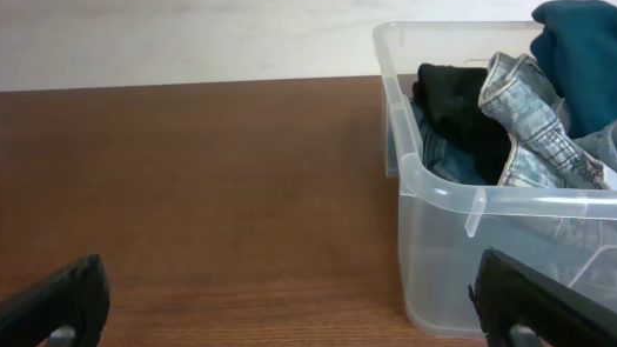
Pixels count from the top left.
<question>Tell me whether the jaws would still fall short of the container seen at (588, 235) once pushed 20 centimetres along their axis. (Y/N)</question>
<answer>N</answer>
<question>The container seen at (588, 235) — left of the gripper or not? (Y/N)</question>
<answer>N</answer>
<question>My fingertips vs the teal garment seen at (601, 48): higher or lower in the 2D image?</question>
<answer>lower</answer>
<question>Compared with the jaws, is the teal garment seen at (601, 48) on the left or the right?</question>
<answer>right</answer>
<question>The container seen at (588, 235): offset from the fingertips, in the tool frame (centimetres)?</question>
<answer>14.5 centimetres to the right, then 5.3 centimetres down, then 7.5 centimetres forward</answer>
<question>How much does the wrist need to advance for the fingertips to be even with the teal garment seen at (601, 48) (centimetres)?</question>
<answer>21.8 centimetres</answer>
